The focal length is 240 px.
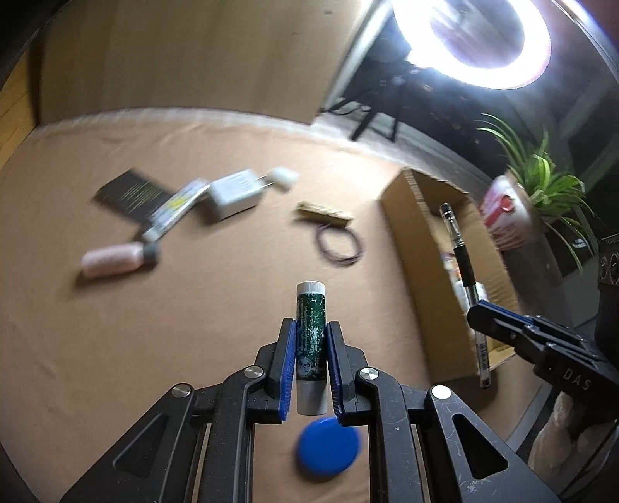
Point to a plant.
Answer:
[542, 178]

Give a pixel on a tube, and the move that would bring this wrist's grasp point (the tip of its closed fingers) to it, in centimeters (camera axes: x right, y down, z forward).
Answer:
(310, 341), offset (0.0, 0.4, -1.6)

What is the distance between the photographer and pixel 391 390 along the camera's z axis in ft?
0.23

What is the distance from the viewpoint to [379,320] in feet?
0.73

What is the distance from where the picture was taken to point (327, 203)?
27.2 cm

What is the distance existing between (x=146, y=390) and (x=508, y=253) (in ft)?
2.38

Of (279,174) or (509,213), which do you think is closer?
(279,174)

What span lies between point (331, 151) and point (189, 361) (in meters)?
0.33

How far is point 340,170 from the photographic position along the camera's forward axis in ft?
1.04

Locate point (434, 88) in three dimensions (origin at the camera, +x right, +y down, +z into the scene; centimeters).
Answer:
(31.7, -45.2, 42.5)

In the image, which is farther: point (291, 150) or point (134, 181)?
point (291, 150)

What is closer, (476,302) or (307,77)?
(476,302)

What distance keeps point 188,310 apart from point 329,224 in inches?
6.53

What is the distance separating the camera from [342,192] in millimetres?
293

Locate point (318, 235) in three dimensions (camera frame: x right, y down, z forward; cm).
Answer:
(0.8, -2.9, 24.3)

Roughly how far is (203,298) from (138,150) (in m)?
0.21

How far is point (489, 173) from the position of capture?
0.69 metres

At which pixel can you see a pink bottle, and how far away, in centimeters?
(116, 259), 14.0 centimeters

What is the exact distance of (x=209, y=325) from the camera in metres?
0.17

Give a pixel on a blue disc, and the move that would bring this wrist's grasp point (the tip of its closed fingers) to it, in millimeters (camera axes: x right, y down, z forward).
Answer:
(328, 449), offset (13, 104, 8)

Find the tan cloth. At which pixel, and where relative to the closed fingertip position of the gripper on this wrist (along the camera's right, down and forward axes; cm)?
(194, 310), offset (-9.0, 0.1, 3.5)

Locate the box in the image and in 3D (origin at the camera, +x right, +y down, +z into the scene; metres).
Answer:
(422, 248), at (0.119, -0.017, 0.235)

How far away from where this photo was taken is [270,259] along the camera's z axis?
0.693ft
